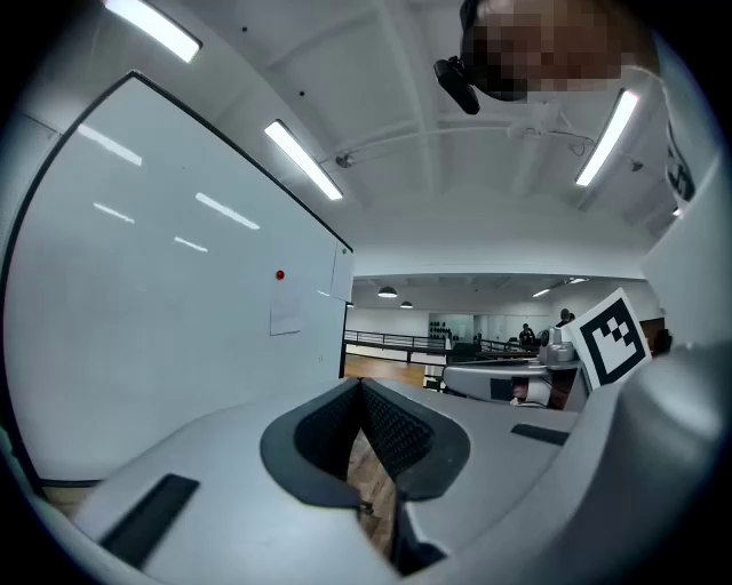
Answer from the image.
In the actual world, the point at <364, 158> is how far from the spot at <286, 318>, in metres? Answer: 2.46 m
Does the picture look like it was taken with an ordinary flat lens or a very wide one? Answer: It looks like a very wide fisheye lens, with curved lines and dark corners.
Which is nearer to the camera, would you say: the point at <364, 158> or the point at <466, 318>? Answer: The point at <364, 158>
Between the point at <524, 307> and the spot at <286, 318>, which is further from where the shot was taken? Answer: The point at <524, 307>
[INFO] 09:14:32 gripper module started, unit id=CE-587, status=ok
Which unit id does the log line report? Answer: The log line reports unit id CE-587.
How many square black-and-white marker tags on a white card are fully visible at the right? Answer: There is one such tag fully visible.
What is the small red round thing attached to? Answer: It is attached to the large whiteboard on the left.
